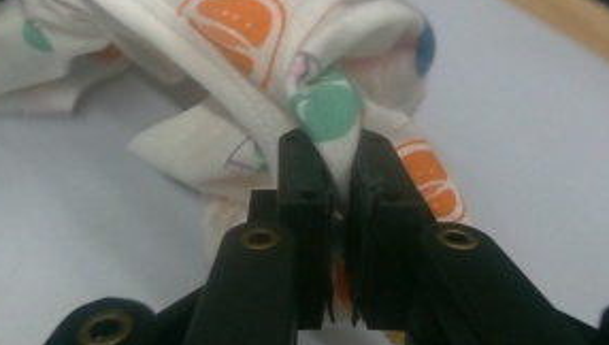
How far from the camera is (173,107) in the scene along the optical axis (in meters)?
0.195

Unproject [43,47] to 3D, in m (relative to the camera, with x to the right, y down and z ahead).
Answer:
(-0.077, -0.037, 0.131)

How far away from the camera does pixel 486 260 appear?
6.9cm

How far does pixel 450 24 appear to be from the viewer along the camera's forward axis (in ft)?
0.876

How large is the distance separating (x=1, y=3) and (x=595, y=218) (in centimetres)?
24.4

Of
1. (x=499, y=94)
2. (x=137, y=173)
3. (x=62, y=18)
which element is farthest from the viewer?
(x=499, y=94)

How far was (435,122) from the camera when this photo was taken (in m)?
0.223

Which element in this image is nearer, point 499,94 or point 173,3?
point 173,3

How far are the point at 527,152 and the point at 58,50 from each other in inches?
7.99

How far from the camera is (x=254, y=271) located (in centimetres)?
6.6

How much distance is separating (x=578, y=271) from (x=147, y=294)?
16.8 centimetres

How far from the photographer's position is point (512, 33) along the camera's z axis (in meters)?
0.275

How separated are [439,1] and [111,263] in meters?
0.234

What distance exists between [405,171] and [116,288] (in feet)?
0.366

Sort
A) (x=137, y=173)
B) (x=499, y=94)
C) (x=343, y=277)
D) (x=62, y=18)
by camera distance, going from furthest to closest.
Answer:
(x=499, y=94), (x=137, y=173), (x=62, y=18), (x=343, y=277)

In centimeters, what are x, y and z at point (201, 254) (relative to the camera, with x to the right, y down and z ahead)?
(-3.7, 2.9, 16.5)

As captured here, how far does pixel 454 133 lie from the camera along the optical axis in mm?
221

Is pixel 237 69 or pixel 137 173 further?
pixel 137 173

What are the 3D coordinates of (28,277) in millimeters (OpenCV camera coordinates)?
(-90, 34, 149)

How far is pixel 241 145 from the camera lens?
0.112 m

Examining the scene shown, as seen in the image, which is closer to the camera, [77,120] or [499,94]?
[77,120]

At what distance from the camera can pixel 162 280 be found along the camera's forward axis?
0.518 feet
